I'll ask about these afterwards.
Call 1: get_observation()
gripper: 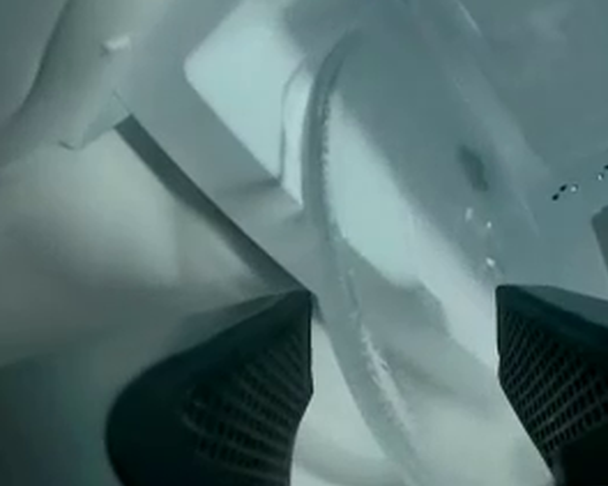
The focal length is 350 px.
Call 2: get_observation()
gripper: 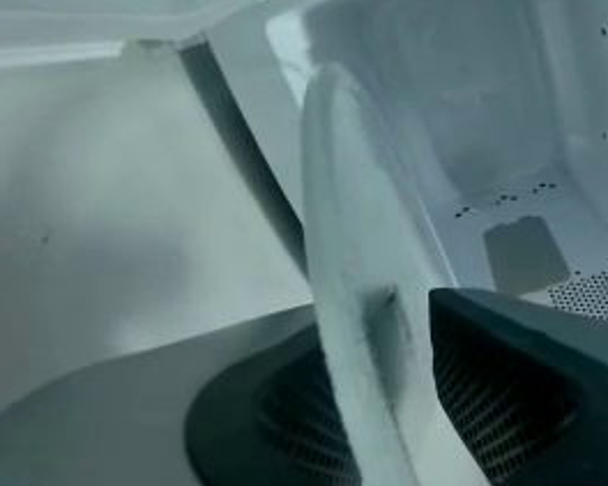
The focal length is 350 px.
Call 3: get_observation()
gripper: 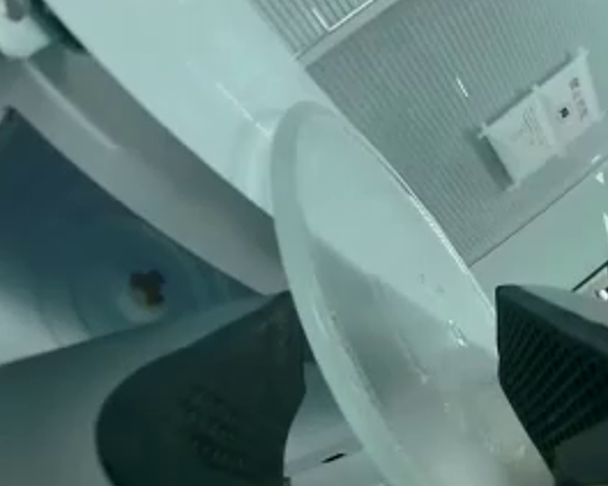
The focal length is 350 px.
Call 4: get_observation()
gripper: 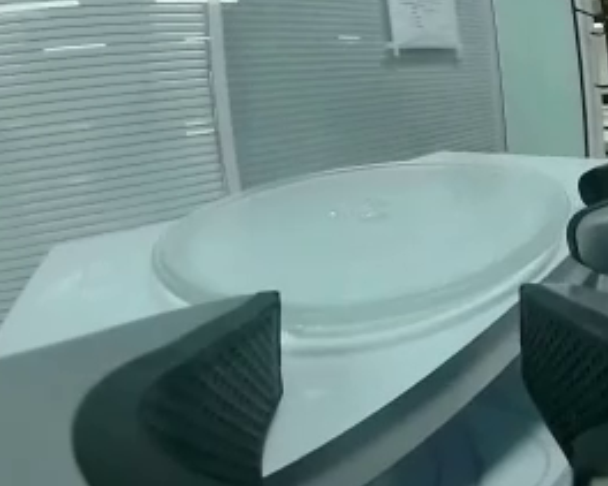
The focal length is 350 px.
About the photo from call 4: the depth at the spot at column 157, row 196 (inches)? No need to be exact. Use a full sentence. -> From the lens, the spot at column 157, row 196 is about 31 inches away.
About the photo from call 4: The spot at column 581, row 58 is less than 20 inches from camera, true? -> no
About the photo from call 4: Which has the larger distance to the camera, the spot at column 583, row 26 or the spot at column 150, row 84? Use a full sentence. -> Of the pair the spot at column 583, row 26 and the spot at column 150, row 84, the one farther out is the spot at column 583, row 26.
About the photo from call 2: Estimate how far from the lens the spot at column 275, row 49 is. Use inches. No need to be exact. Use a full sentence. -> The estimated depth of the spot at column 275, row 49 from the camera is 5 inches.
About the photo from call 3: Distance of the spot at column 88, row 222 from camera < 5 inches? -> no
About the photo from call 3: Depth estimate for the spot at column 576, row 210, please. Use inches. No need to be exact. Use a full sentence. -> The distance between the lens and the spot at column 576, row 210 is 50 inches.
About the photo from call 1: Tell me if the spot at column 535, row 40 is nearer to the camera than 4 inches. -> no
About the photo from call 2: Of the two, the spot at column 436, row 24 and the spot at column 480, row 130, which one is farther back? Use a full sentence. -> Measured from the camera, the farther of the spot at column 436, row 24 and the spot at column 480, row 130 is the spot at column 480, row 130.
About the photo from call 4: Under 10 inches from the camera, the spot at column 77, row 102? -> no
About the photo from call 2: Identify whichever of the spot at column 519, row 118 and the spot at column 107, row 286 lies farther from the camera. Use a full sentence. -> Between the spot at column 519, row 118 and the spot at column 107, row 286, the one lying at greater depth is the spot at column 519, row 118.
